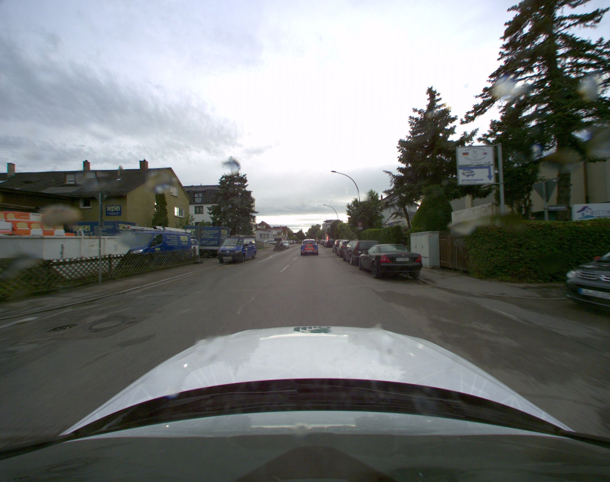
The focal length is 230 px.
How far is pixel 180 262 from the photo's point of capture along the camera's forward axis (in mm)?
15563

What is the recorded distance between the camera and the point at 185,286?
26.3 feet

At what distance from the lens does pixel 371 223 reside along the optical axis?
30.6 meters

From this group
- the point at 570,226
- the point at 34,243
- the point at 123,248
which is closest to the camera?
the point at 570,226

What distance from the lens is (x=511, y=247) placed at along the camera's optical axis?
23.3 ft

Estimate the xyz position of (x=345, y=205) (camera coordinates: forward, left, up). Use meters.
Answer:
(29.58, -4.68, 4.37)

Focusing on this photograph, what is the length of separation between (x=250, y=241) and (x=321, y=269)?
36.6 ft

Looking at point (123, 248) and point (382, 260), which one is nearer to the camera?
point (382, 260)

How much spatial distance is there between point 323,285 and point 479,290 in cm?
439

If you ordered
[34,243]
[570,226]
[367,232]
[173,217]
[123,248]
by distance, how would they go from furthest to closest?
[173,217] → [367,232] → [123,248] → [34,243] → [570,226]

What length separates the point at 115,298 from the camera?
6.95 meters

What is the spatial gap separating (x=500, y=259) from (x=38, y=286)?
610 inches

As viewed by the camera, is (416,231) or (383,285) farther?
(416,231)

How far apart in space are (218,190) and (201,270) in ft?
68.0

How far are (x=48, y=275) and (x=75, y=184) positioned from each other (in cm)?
2214

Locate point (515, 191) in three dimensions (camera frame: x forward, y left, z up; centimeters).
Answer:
(889, -805, 186)

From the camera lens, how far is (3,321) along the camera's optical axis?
207 inches

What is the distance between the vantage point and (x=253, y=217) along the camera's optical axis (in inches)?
1226

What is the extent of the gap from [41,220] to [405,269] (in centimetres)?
2074

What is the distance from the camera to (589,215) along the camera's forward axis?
746 centimetres

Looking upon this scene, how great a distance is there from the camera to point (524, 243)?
696cm

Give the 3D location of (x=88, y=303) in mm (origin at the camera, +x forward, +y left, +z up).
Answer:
(6759, 6535, -1856)
